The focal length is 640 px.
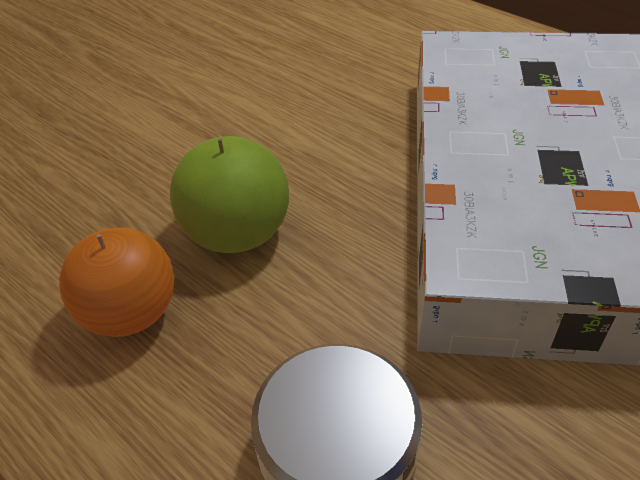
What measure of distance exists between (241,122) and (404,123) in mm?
136

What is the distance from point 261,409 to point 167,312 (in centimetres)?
11.7

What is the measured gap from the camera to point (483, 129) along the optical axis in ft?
1.423

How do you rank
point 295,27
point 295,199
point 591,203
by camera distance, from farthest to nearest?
1. point 295,27
2. point 295,199
3. point 591,203

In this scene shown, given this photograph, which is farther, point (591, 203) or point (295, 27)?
point (295, 27)

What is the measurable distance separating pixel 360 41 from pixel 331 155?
6.82 inches

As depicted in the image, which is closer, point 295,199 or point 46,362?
point 46,362

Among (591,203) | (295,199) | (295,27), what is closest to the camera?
(591,203)

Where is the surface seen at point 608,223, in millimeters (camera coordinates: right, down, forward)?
(166, -9, 370)

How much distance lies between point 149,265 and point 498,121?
250mm

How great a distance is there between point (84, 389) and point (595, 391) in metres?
0.290

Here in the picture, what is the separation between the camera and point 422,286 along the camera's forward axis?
36.4 cm

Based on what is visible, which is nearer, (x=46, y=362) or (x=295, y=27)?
(x=46, y=362)

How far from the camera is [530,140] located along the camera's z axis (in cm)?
42.4

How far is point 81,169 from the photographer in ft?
1.661

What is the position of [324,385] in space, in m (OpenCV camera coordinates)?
(0.002, 0.074, 0.327)

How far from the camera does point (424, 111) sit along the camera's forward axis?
0.450m

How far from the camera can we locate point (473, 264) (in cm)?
35.3

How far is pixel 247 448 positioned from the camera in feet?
1.124

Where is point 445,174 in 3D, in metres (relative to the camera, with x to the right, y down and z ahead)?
(0.079, -0.041, 0.404)

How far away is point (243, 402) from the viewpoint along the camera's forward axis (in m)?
0.361

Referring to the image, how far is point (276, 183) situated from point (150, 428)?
6.40 inches

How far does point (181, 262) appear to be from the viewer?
435 millimetres
